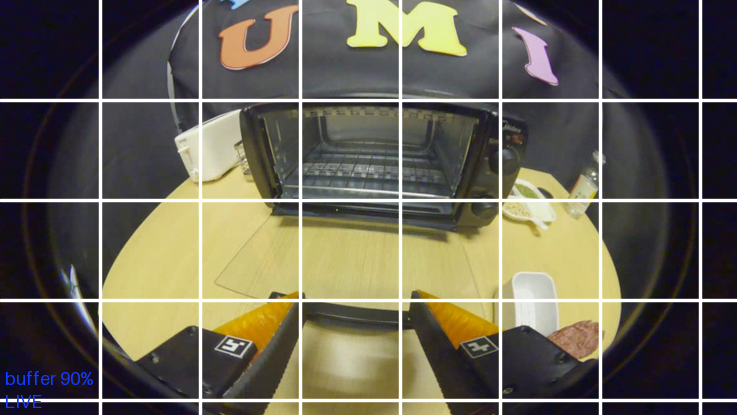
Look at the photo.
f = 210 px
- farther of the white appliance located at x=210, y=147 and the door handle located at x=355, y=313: the white appliance
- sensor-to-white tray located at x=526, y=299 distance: 6.8 inches
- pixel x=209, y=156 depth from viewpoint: 14.6 inches
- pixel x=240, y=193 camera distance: 14.6 inches
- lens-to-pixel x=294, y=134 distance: 11.8 inches
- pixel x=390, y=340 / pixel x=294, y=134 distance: 13.6 inches
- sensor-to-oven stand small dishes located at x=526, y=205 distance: 12.6 inches
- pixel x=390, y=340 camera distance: 6.3 inches
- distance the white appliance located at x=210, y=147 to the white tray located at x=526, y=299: 26.2 inches
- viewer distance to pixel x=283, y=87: 19.3 inches
